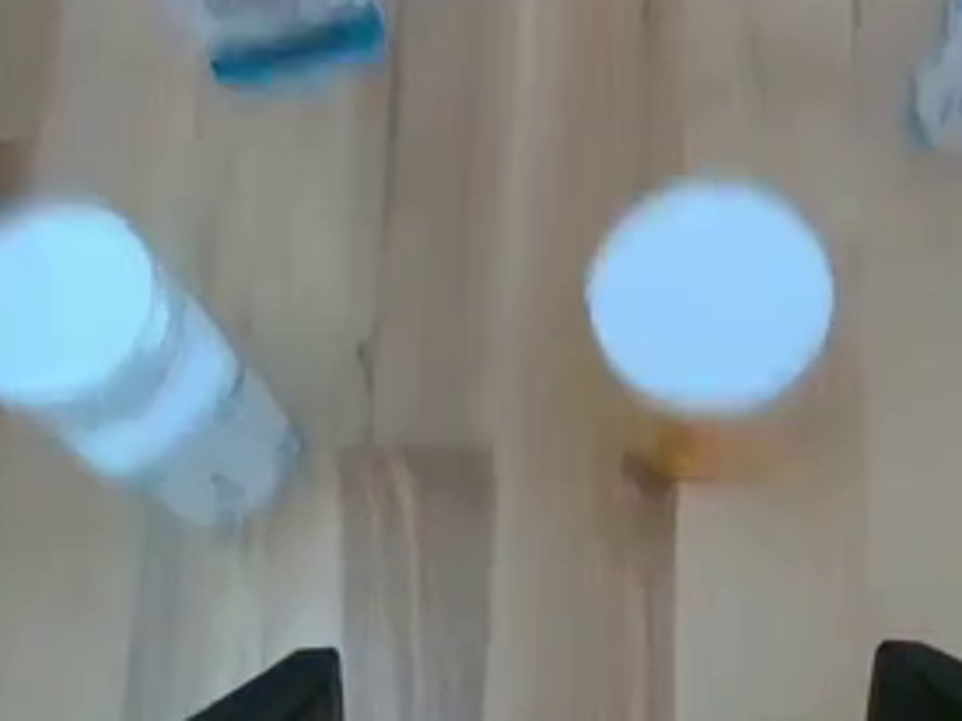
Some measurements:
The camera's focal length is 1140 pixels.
(1) From the camera's view, compared with the white cap at pixel <711, 267>, is the white bottle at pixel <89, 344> right or left? Return JSON.
Solution: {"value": "left"}
(2) Please say whether the white cap at pixel <711, 267> is too wide for gripper fingers that open to 82 mm. Return JSON.
Solution: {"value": false}
